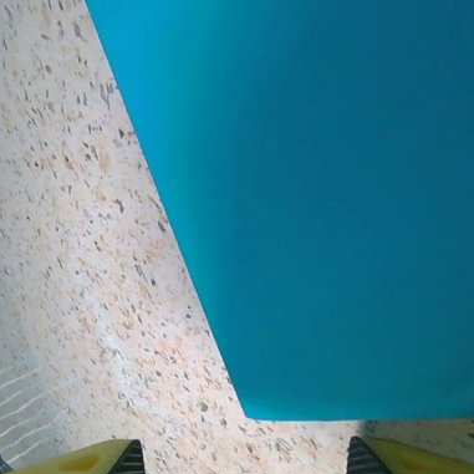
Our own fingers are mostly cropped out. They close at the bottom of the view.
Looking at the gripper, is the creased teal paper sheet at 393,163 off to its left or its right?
right
